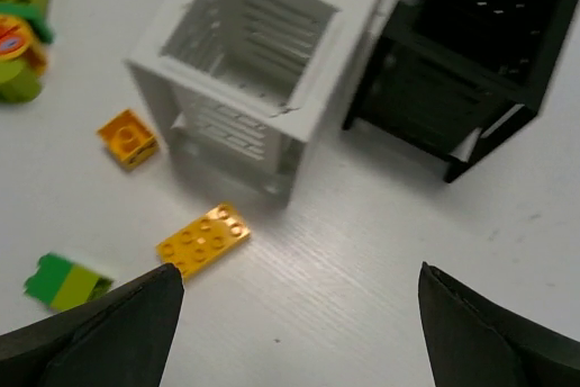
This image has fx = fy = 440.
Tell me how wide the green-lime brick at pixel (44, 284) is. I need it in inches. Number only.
0.8
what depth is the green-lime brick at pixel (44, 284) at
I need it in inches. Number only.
11.5
